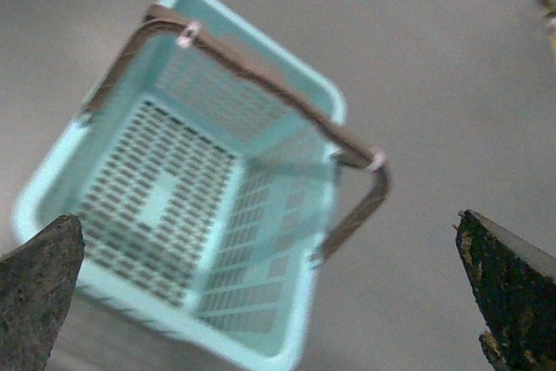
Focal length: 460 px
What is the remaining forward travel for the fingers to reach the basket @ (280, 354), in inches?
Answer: Approx. 6.8 in
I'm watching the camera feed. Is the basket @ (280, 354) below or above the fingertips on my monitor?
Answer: Below
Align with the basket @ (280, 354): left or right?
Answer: Right
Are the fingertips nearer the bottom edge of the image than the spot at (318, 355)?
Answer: No
